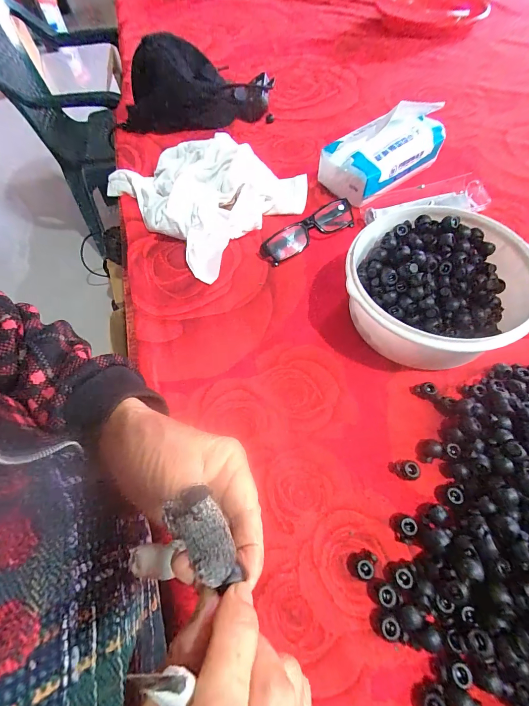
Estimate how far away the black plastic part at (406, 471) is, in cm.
26.4
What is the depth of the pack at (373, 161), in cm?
44.3
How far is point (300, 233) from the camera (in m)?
0.394
